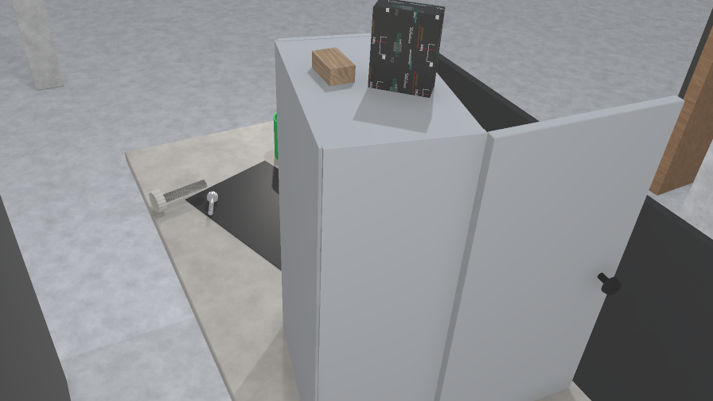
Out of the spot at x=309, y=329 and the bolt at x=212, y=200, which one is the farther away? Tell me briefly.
My answer is the bolt at x=212, y=200.
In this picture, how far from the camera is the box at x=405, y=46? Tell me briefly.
About 669 mm.
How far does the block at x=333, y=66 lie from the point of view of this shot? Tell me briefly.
701 mm or so.
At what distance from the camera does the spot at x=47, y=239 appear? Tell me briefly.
Maybe 2355 mm.
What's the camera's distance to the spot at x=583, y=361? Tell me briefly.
1354 mm or so.
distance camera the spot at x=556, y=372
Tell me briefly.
About 990 mm.
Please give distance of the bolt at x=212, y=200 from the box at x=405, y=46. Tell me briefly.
Best guess: 807 mm.
